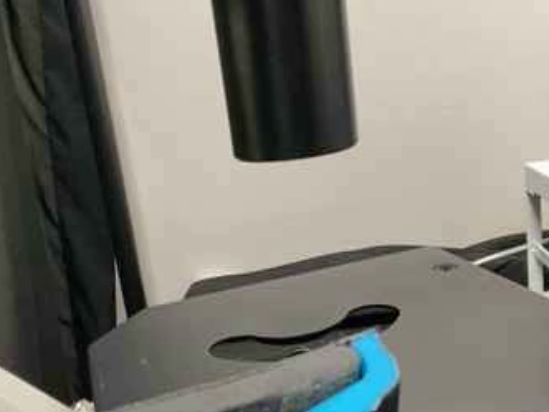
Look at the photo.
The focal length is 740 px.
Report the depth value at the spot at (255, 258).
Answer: 104.1 cm
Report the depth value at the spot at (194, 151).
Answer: 100.7 cm
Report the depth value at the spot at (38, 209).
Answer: 96.7 cm
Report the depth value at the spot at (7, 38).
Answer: 93.1 cm
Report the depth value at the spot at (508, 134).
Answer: 101.2 cm
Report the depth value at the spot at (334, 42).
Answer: 25.5 cm
